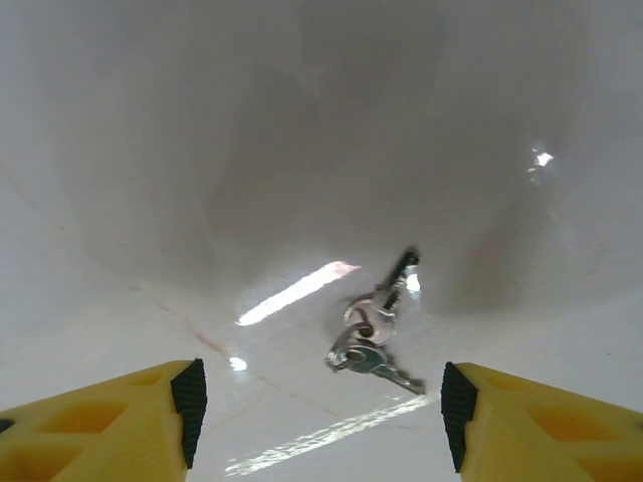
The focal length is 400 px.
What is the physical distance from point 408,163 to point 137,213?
0.070 meters

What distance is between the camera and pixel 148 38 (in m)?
0.084

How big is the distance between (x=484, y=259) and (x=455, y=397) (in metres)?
0.034

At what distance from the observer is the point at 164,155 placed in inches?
3.73

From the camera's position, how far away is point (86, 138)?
0.311 ft

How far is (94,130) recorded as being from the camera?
9.4 cm

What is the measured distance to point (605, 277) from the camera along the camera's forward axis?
9.7 cm

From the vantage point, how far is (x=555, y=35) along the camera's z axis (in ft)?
0.251

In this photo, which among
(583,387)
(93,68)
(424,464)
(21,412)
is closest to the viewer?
(21,412)

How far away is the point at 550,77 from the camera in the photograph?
0.080 meters

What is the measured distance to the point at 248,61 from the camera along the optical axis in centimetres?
8.4

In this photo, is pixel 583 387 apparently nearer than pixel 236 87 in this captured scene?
No

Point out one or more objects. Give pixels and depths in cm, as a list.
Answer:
- key (374, 339): 11.2 cm

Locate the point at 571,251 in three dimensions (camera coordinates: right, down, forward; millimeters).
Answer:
(61, 3, 95)

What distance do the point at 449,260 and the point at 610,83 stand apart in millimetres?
49

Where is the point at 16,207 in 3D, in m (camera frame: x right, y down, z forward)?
(-0.082, -0.009, 0.105)

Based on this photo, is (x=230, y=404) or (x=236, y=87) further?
(x=230, y=404)

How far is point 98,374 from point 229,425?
47mm
